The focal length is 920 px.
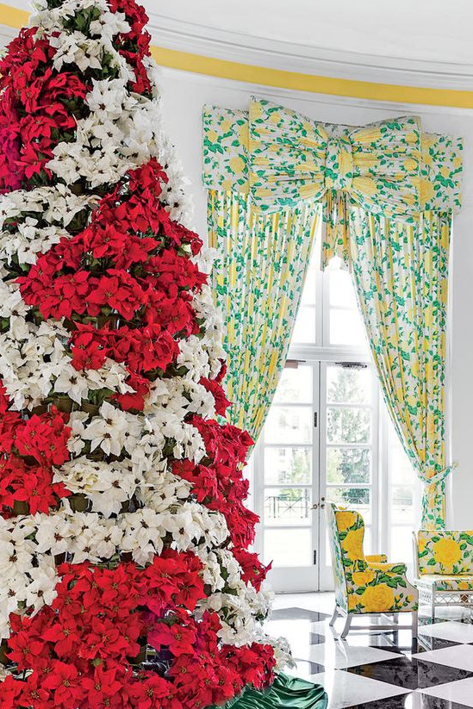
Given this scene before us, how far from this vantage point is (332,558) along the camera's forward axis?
6.11 m

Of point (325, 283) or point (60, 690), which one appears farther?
point (325, 283)

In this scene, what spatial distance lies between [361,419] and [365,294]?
1092mm

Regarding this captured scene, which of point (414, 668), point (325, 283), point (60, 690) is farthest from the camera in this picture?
point (325, 283)

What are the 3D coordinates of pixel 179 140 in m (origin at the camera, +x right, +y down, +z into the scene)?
(-0.44, -1.64, 7.15)

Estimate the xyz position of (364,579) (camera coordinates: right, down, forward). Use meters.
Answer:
(0.82, 1.43, 5.83)

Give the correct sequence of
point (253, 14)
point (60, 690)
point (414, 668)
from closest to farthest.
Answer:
point (60, 690) → point (414, 668) → point (253, 14)

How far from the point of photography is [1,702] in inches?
142

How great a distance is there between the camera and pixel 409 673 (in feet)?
17.1

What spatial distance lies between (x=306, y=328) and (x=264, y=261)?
82 centimetres

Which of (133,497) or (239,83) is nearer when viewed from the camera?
(133,497)

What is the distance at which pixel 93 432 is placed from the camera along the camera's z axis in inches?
152

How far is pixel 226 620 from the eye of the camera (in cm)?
412

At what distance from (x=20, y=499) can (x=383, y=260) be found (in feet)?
15.4

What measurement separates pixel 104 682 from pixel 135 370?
1.29 meters

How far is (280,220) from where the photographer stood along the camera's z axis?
7.44 metres

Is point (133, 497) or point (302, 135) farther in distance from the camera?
point (302, 135)

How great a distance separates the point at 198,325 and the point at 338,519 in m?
2.14

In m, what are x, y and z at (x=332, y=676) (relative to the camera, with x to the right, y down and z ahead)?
(0.54, 1.80, 5.12)

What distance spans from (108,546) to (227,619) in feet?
2.33

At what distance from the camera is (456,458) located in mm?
7745

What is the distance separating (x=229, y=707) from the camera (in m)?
4.07

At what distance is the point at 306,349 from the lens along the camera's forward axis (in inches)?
308
